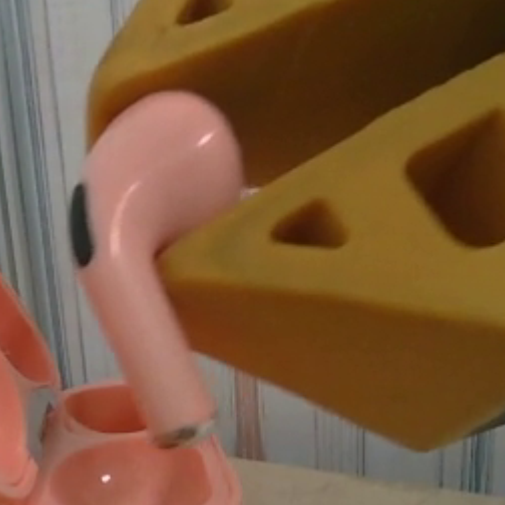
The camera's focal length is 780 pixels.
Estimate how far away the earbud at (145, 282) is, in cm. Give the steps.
True span ≈ 2.7 cm
Opposite edges: (132, 386), (171, 92)
Apparent span = √((171 − 132)² + (386 − 92)²) = 297 px
Distance = focal length × true span / apparent span = 780 × 2.7 / 297 = 7.1 cm
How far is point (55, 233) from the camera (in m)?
0.86
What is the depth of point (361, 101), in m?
0.09
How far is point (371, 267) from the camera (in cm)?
6.4
